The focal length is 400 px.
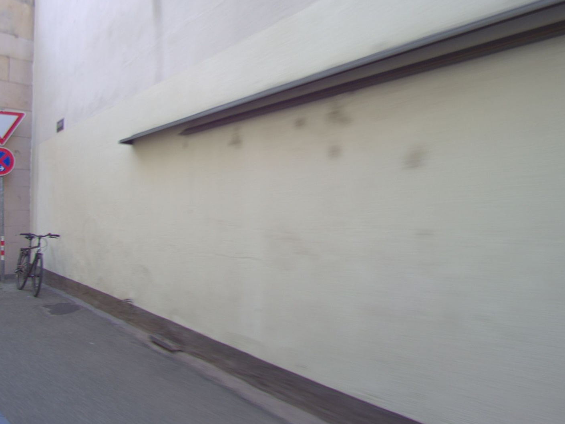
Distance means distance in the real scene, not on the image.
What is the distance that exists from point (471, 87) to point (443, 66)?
0.62ft

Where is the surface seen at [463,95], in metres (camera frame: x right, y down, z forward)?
(0.95, -0.59, 2.05)

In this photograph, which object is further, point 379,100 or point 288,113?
point 288,113

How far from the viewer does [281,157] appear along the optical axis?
303 centimetres

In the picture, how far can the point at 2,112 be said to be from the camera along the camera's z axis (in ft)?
28.4

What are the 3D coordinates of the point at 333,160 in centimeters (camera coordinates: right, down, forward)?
(35, -34, 269)

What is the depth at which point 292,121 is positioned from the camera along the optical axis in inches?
117

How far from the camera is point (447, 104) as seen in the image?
2070 mm

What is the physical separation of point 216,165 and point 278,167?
32.5 inches

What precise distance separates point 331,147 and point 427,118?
68 cm

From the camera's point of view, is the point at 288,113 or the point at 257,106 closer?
the point at 288,113

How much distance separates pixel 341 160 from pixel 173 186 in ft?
7.40

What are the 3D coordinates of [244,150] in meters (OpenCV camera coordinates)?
(-0.32, -0.52, 3.39)

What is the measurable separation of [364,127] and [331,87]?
0.35m

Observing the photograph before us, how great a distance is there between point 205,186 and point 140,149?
5.01 feet

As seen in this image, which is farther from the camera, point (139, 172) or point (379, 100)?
point (139, 172)

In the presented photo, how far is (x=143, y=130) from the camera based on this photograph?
476cm

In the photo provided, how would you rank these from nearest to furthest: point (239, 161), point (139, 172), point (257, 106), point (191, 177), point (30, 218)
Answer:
point (257, 106) → point (239, 161) → point (191, 177) → point (139, 172) → point (30, 218)

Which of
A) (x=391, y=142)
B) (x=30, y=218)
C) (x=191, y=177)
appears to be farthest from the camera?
(x=30, y=218)

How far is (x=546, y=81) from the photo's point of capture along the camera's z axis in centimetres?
176

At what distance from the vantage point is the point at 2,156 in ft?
28.4

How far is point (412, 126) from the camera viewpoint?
7.39ft

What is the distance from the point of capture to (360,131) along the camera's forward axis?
2.53 meters
